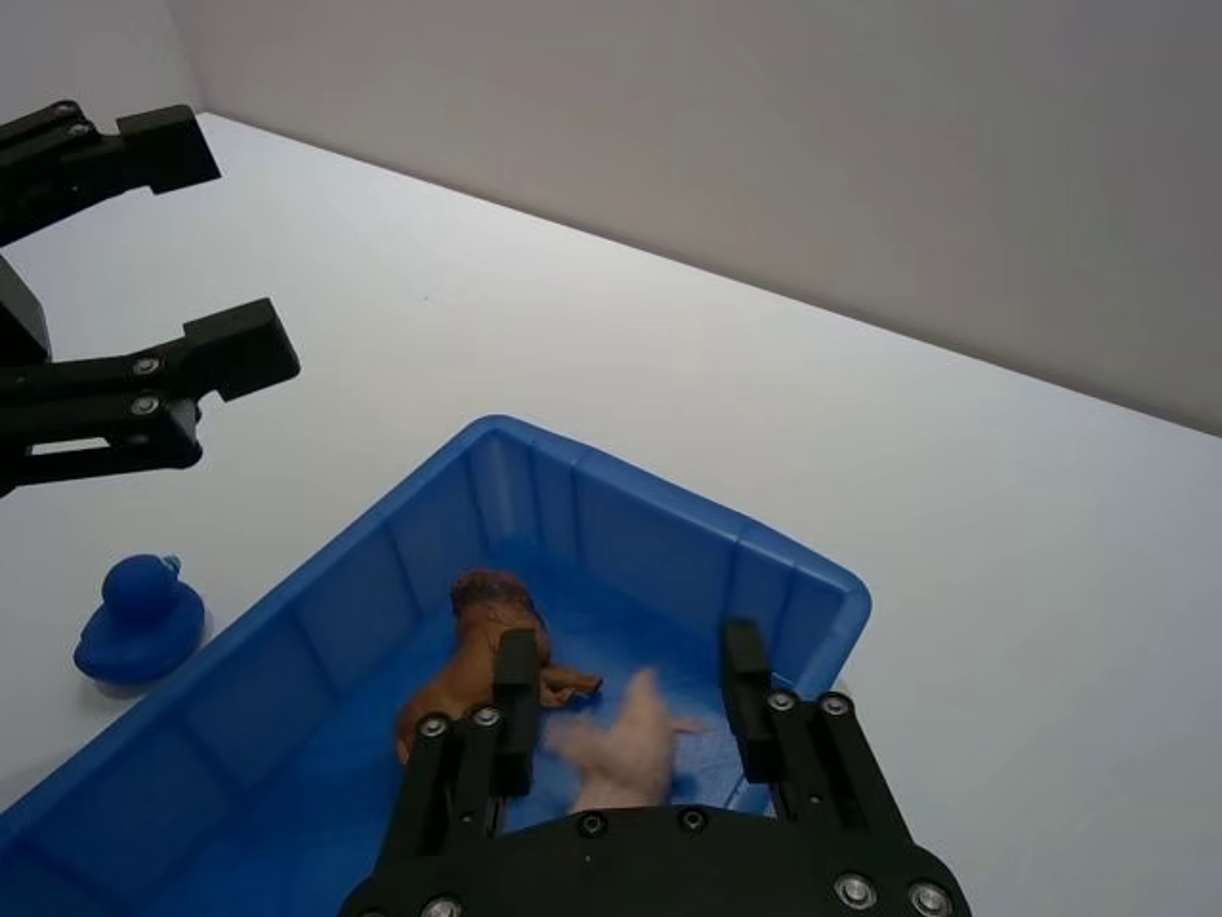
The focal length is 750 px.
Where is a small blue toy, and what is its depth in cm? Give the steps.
Pixel: (140, 616)
Opposite edges: (119, 689), (175, 559)
Apparent size = √((175 − 119)² + (689 − 559)²) = 142 px
True size ≈ 5.6 cm
Depth = focal length × true size ÷ apparent size = 750 × 5.6 ÷ 142 = 29.6 cm
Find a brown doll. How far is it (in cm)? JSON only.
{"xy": [480, 660], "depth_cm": 28.3}
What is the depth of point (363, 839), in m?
0.266
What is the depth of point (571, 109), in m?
0.540
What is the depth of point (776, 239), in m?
0.505
